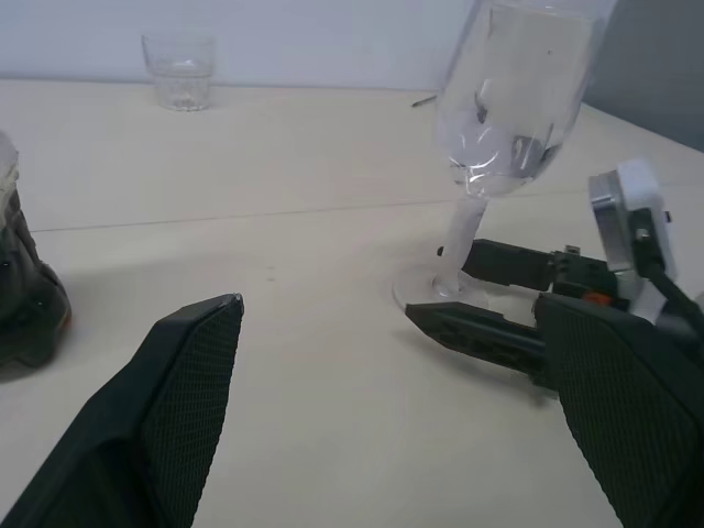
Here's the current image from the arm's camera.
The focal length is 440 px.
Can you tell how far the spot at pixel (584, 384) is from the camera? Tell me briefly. That's 8.2 centimetres.
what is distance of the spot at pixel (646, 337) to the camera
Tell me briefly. The camera is 7.2 centimetres from the spot at pixel (646, 337).
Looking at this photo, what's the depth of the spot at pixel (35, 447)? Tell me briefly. Maybe 18.2 centimetres.
